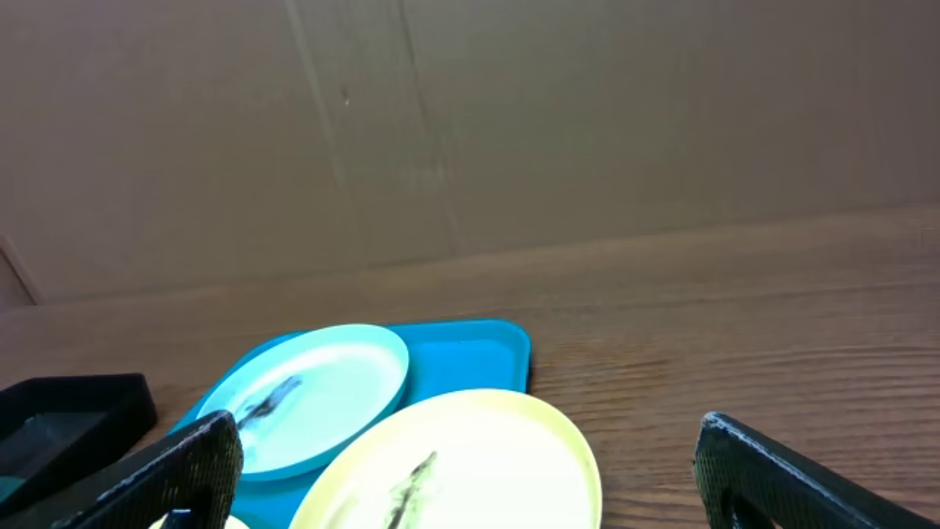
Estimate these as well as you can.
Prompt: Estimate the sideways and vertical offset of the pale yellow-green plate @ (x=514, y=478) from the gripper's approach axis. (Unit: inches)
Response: Right: 1.2 inches and down: 6.9 inches.

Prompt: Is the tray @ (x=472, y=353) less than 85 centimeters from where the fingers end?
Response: Yep.

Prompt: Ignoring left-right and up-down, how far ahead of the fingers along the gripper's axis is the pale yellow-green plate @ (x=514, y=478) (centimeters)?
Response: 14.3 centimeters.

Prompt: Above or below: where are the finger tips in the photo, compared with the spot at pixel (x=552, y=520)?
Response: Above.

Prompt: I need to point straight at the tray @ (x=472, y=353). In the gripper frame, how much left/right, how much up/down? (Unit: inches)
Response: Right: 0.2 inches and down: 7.3 inches.

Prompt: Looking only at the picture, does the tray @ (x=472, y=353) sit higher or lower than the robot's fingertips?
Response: Higher.

